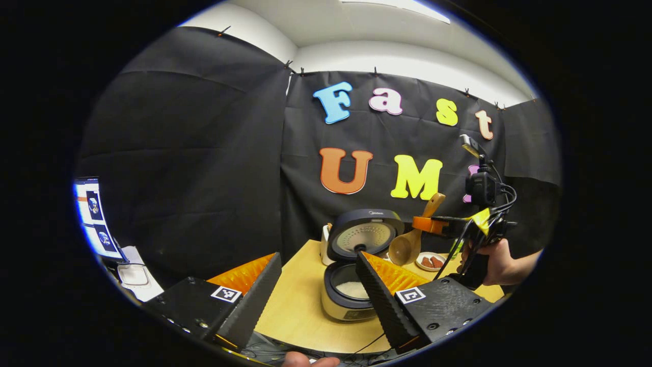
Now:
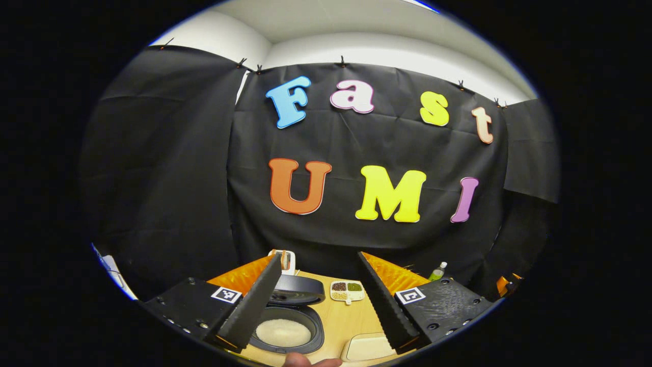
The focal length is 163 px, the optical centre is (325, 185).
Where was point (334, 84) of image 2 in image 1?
[370, 90]
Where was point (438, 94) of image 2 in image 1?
[449, 100]
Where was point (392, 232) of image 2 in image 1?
[419, 208]
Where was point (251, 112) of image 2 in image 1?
[300, 109]
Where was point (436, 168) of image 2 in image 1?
[449, 158]
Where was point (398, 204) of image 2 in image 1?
[422, 185]
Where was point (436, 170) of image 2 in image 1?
[449, 159]
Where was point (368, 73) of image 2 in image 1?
[396, 82]
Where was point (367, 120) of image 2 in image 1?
[397, 120]
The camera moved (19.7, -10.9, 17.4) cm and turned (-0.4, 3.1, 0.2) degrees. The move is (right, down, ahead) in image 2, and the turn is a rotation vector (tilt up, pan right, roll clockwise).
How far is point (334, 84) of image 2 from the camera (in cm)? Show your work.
In image 1: (370, 90)
Lens distortion: too large to triangulate
Depth ≈ 68.6 cm
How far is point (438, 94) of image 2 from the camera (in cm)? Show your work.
In image 1: (449, 100)
Lens distortion: too large to triangulate
Depth ≈ 59.4 cm
